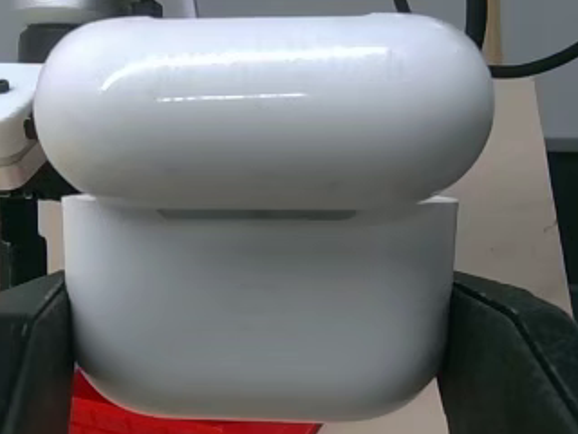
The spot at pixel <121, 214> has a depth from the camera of three inches.
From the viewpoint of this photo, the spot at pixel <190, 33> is three inches away.
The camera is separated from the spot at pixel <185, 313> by three inches.
